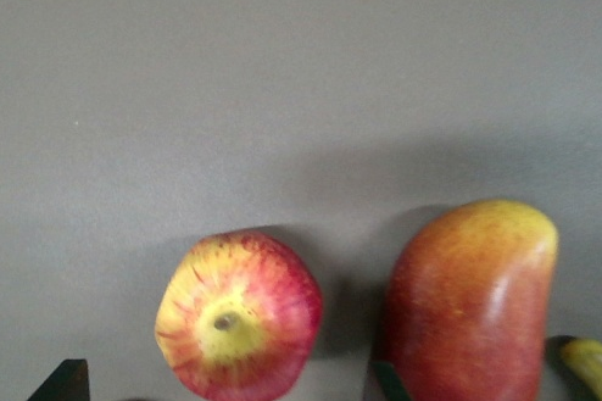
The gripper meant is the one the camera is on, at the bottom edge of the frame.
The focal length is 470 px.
**Question:** How far would my fingertips travel in a straight line to get to the mango-like fruit located at 469,315?
**Answer:** 9.4 cm

